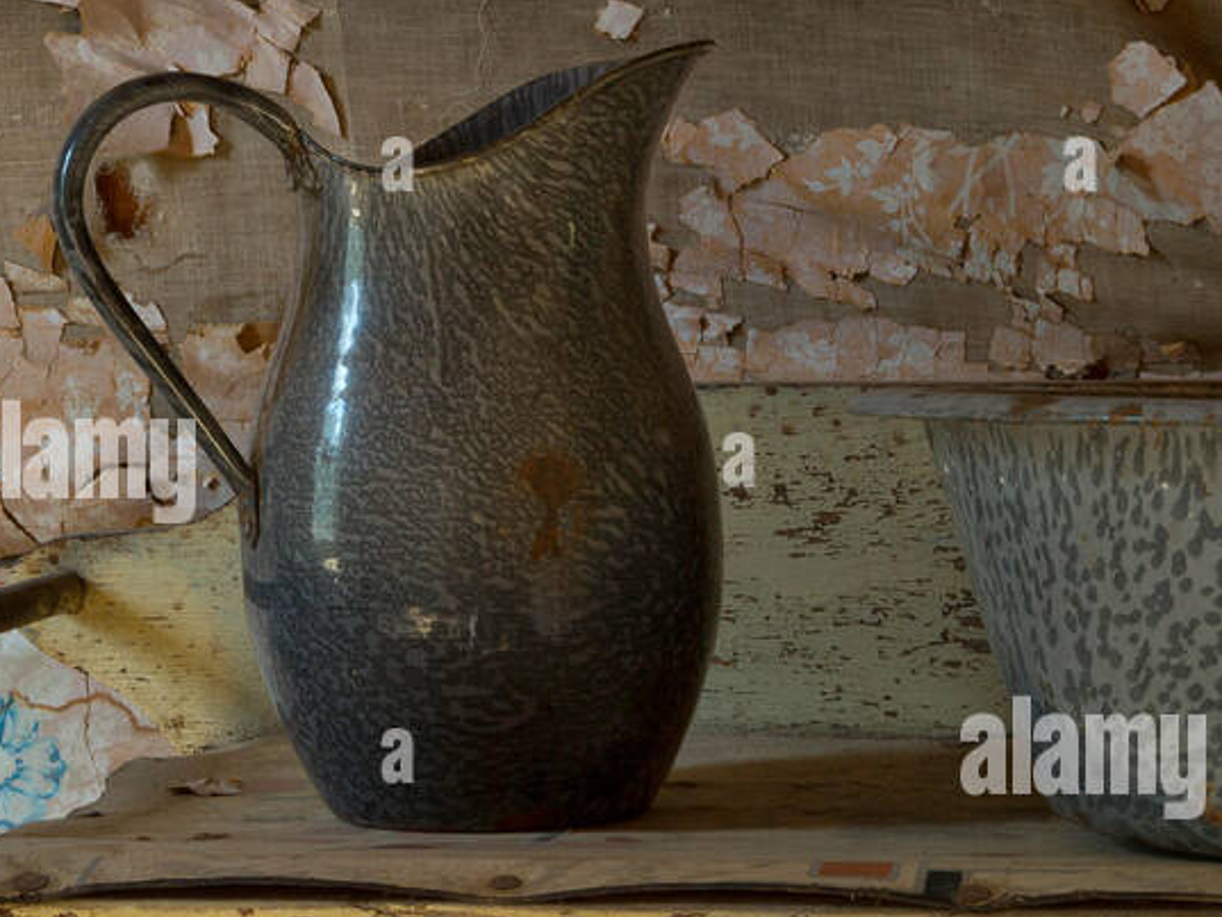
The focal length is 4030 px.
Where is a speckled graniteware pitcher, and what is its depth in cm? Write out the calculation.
Position in the image: (463, 456)
Edges: (422, 149), (522, 822)
Size in pixels = sqrt((522 - 422)**2 + (822 - 149)**2) = 680 px
Physical size ~ 22.2 cm
Distance from the camera = focal length * physical size / size in pixels = 4030 * 22.2 / 680 = 131.6 cm
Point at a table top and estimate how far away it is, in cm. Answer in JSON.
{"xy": [956, 879], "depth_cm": 126.3}
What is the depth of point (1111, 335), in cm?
165.1
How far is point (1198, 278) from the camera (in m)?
1.643
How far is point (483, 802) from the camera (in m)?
1.328
